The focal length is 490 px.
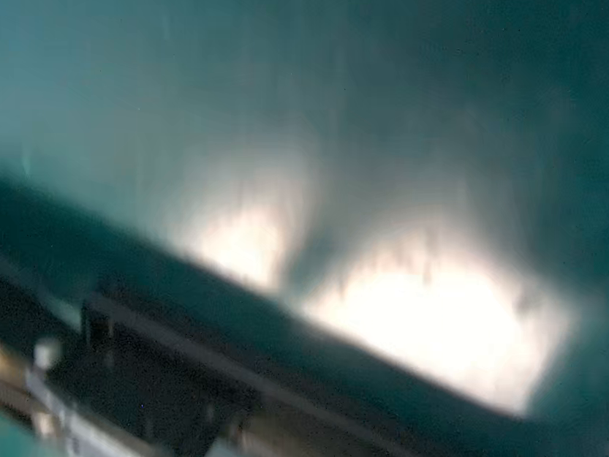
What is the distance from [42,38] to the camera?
0.328 ft

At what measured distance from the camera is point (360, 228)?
90mm

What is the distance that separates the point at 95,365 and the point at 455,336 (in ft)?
0.267

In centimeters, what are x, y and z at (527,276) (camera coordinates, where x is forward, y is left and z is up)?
(8.2, -3.7, -0.7)

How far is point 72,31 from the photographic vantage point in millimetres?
96

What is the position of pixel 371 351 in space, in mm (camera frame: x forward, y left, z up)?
(102, -14, -24)

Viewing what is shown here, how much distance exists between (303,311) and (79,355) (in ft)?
0.182

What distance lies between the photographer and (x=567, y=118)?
0.070m

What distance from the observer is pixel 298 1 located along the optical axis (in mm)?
77

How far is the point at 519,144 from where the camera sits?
0.241ft

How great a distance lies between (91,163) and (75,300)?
0.141 ft

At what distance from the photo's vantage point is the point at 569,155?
0.234 feet

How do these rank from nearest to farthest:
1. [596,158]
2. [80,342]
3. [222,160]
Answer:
[596,158] < [222,160] < [80,342]

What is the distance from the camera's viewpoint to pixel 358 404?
109 millimetres

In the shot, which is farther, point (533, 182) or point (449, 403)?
point (449, 403)

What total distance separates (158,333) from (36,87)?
0.188 ft

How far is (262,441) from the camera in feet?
0.351

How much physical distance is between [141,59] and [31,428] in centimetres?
8.9

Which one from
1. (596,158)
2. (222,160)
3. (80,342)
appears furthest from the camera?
(80,342)

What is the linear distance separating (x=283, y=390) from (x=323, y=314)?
2.0 centimetres

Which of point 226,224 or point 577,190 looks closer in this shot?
point 577,190

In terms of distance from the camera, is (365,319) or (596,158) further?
(365,319)

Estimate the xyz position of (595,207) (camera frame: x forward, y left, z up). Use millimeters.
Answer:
(73, -43, 3)
